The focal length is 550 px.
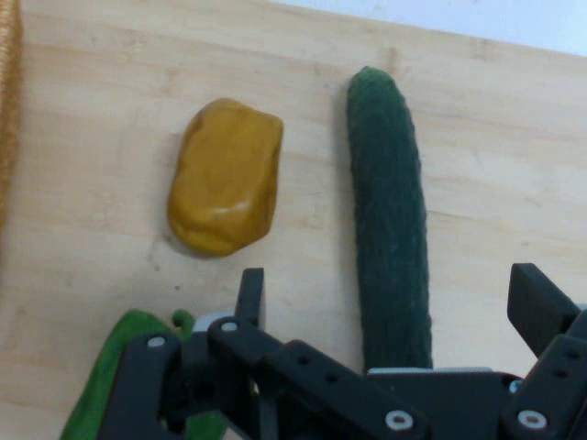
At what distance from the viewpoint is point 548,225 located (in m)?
0.34

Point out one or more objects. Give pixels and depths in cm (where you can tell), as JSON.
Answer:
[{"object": "green pepper", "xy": [110, 384]}, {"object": "yellow-brown potato", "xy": [225, 179], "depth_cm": 28.4}, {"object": "long dark green cucumber", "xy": [390, 211], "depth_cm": 29.7}]

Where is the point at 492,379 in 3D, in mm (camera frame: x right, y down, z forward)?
(41, 33, 116)

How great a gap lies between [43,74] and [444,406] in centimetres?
34.1

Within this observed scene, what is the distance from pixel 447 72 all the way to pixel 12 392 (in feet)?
1.08

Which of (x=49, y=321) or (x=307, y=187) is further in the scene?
(x=307, y=187)

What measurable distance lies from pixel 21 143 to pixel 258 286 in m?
0.24

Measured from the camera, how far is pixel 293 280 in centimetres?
31.6

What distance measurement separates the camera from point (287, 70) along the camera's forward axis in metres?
0.38

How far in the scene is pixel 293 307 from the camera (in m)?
0.31

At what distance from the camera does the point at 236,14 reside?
0.39 meters

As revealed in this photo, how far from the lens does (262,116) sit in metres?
0.31

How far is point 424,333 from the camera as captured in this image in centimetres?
28.0

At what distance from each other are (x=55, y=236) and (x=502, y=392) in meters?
0.27

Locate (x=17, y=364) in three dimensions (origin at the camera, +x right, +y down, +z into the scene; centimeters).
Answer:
(-14.1, 7.4, 28.7)

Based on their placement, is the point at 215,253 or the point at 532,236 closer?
the point at 215,253

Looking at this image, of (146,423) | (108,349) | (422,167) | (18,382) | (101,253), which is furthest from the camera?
(422,167)

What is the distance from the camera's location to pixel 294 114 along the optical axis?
36.3 cm
